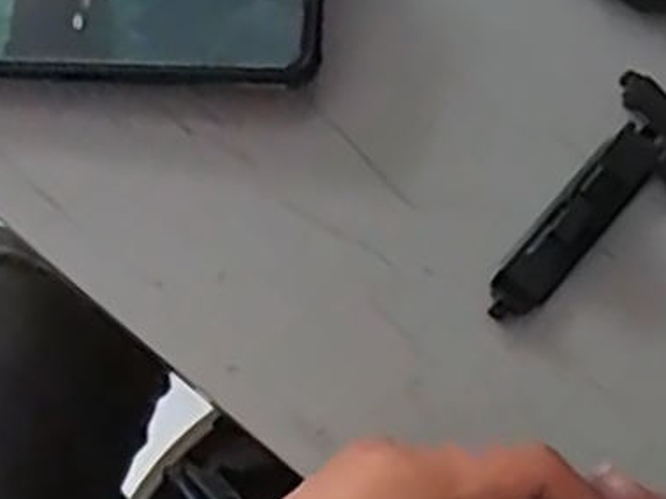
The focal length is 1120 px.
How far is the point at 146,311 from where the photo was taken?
36.6cm

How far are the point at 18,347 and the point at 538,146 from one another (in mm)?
260

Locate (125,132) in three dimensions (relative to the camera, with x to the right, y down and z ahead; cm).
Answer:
(-7.0, -3.9, 38.1)

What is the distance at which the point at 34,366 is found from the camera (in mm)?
515

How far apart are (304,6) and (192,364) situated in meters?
0.124

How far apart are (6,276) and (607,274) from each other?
0.288 metres

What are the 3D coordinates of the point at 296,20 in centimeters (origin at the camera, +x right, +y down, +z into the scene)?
(-1.2, -7.5, 37.5)

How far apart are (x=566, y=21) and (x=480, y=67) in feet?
0.113

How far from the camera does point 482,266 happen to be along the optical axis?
1.225 feet

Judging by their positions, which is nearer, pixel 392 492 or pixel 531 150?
pixel 392 492

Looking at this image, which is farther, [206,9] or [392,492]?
[206,9]

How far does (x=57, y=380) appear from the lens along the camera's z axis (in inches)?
20.76

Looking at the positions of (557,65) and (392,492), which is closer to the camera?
(392,492)

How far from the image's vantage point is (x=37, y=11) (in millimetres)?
378

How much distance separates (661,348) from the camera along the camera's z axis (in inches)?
14.61

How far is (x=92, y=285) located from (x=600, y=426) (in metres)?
0.175

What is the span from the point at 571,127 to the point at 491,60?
0.123ft

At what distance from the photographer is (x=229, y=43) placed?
374mm

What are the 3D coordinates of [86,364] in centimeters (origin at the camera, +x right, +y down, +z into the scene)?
(-12.0, 5.6, 53.9)

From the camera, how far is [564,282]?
0.373 metres

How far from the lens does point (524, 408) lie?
0.364 metres
